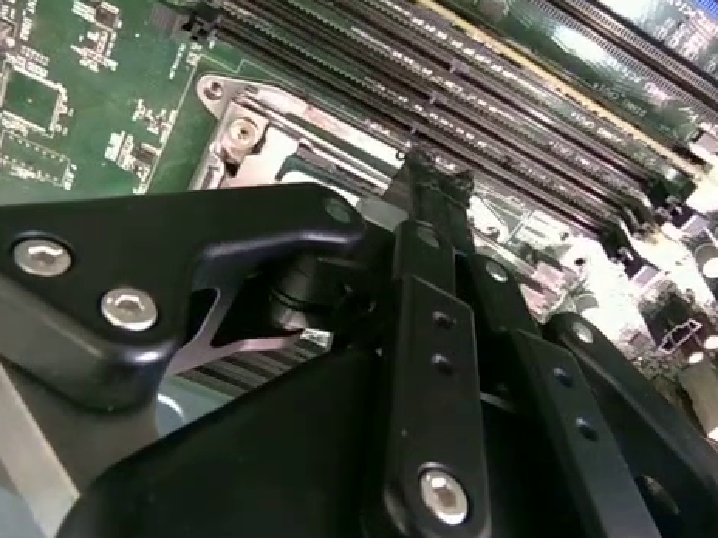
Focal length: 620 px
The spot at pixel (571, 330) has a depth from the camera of 0.115m.
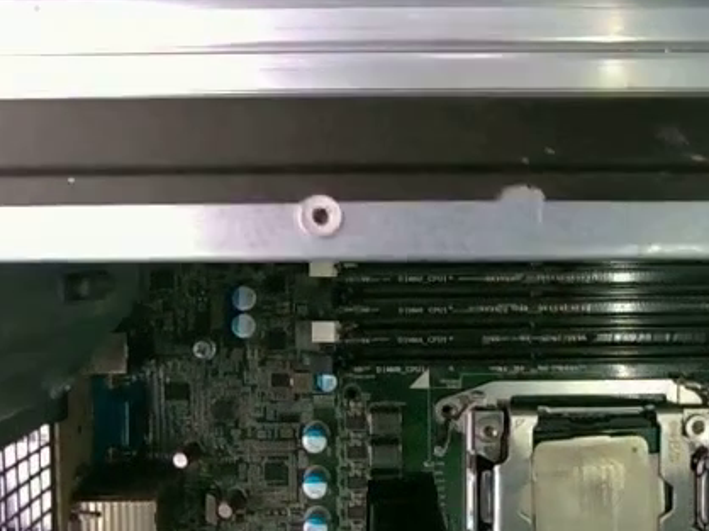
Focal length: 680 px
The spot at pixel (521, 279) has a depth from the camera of 0.224m.
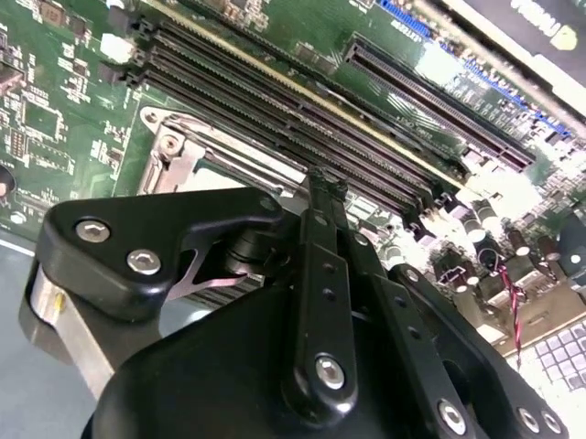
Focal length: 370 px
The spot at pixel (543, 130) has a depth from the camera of 0.148m.
